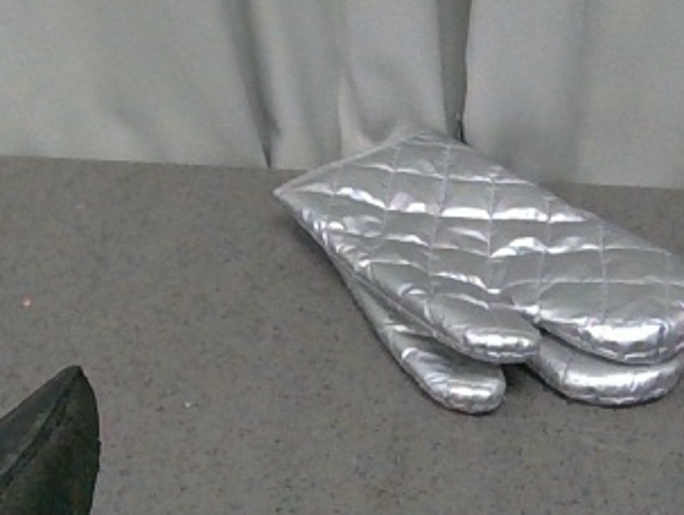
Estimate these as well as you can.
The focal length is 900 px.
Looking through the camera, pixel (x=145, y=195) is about 670 mm away.
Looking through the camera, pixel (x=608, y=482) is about 450 mm away.
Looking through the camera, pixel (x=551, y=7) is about 595 mm away.
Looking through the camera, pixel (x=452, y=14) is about 629 mm away.
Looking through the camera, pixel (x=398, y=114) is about 665 mm away.
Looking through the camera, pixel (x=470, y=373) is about 488 mm away.
